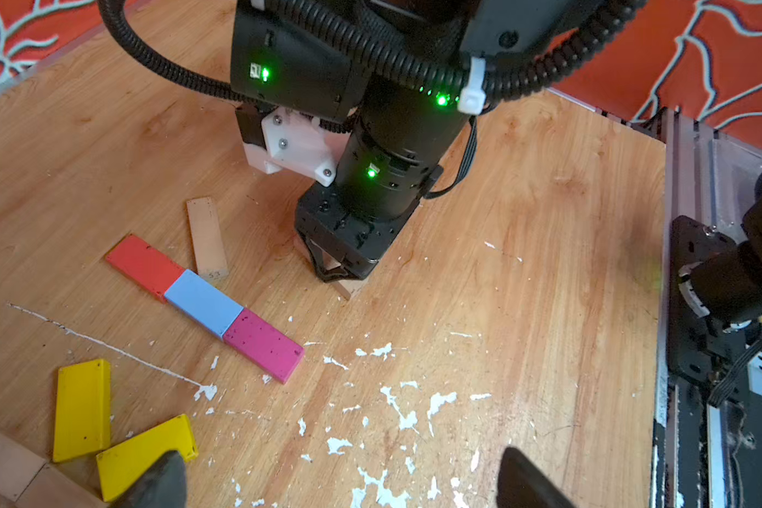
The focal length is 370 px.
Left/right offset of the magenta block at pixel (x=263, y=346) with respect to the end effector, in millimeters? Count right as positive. -63
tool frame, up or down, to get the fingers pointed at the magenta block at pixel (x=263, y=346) down
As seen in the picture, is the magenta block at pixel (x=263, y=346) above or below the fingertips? above
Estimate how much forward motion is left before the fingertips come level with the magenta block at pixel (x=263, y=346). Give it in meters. 0.169
